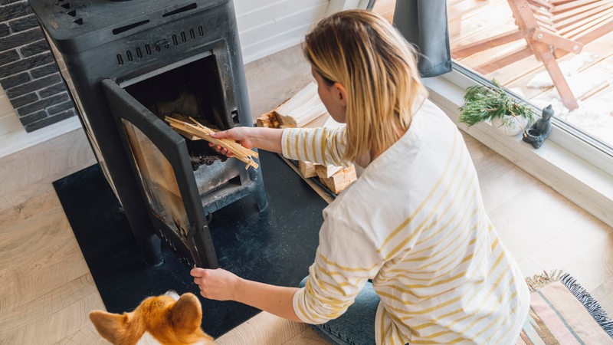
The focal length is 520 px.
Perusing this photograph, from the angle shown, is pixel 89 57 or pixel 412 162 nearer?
pixel 412 162

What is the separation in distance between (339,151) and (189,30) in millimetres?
501

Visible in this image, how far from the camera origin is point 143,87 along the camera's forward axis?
1.65 metres

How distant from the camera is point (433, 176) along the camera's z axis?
0.96 meters

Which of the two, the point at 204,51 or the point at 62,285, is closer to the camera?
the point at 204,51

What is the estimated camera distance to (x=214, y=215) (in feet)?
6.38

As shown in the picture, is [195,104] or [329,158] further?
[195,104]

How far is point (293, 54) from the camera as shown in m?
2.72

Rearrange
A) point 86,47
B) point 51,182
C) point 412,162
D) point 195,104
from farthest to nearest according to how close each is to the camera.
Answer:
point 51,182
point 195,104
point 86,47
point 412,162

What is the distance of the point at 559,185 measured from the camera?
1986 mm

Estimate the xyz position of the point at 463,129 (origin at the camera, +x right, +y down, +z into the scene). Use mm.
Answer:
(695, -191, 2283)

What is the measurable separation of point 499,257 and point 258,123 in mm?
1240

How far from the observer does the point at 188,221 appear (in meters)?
1.43

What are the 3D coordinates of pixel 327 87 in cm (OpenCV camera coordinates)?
(4, -16, 99)

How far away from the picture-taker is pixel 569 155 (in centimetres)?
201

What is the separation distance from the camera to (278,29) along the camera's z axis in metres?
2.60

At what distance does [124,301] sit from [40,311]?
0.27m

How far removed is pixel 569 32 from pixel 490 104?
0.39 meters

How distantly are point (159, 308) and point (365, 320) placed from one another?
567 mm

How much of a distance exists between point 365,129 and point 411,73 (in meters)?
0.13

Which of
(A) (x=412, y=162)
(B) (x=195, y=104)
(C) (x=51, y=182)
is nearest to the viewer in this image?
(A) (x=412, y=162)

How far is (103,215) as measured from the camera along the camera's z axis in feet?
6.42

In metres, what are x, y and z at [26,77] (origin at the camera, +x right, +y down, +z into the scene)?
(-1.12, -0.38, 2.07)
